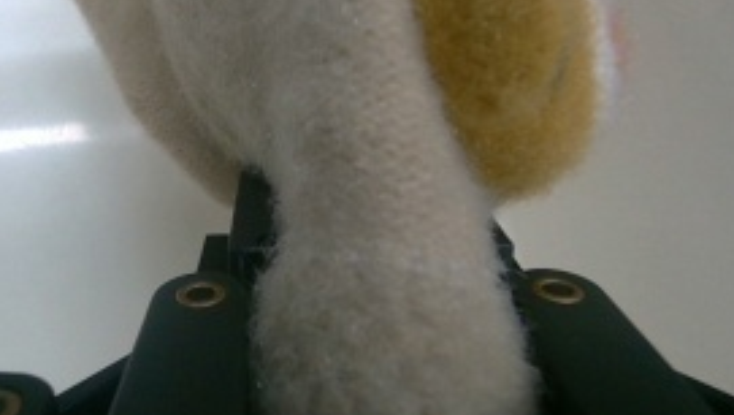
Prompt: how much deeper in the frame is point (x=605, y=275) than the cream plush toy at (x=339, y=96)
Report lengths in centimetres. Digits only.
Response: 13.6

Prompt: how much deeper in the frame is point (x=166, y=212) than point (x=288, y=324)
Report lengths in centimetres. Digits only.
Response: 8.9

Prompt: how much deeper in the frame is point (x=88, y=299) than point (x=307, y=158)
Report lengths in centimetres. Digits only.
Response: 6.9

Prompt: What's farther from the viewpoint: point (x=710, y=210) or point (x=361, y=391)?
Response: point (x=710, y=210)

